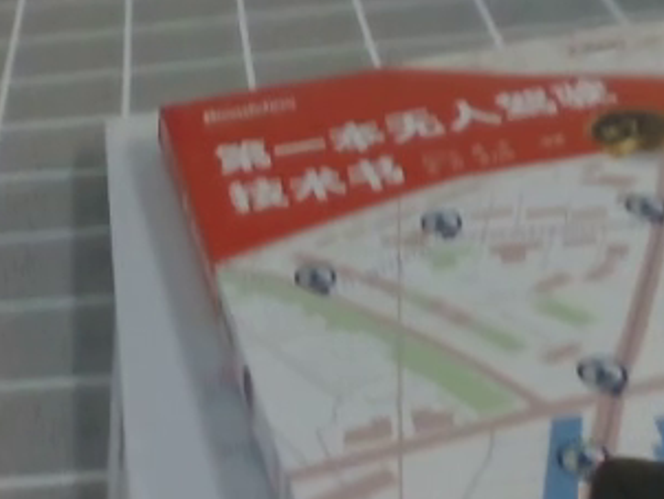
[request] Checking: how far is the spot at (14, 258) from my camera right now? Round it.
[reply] ~42 centimeters
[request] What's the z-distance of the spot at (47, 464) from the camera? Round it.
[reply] ~34 centimeters
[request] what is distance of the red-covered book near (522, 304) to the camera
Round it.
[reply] ~33 centimeters
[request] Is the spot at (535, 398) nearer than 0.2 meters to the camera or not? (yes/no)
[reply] No
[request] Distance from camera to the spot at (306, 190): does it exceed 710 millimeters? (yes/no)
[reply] No
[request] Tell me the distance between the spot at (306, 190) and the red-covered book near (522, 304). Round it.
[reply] ~8 centimeters
